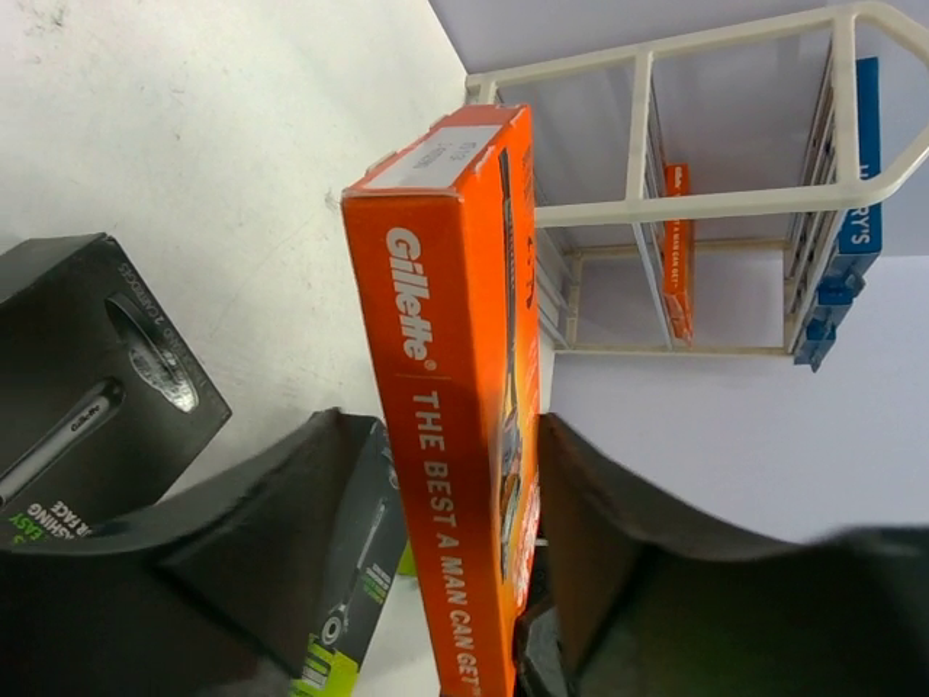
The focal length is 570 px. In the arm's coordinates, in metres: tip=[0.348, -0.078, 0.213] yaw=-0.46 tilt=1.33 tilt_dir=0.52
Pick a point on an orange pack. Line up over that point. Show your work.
Orange pack: pixel (440, 218)
Where the gripper would land: (92, 407)
Gap right in the image ~ -0.058 m, after correcting for the viewing angle (in raw pixels, the point is right of the landing spot)
Gap up in the image ~ 0.035 m
Image right, in the arm's axes = (cos(yaw), sin(yaw)) = (cos(-0.46), sin(-0.46)) = (0.896, -0.444)
Image up, in the arm's axes = (-sin(yaw), cos(yaw)) = (0.444, 0.896)
Move = gap right * image right + gap up * image up = -0.058 * (0.896, -0.444) + 0.035 * (0.444, 0.896) = (-0.036, 0.057) m
Goal = tip + move = (0.348, -0.078) + (-0.036, 0.057) = (0.312, -0.021) m
Distance to move = sqrt((-0.036)**2 + 0.057**2) = 0.067 m
Lined up already (within 0.02 m)? 0.067 >= 0.02, so no
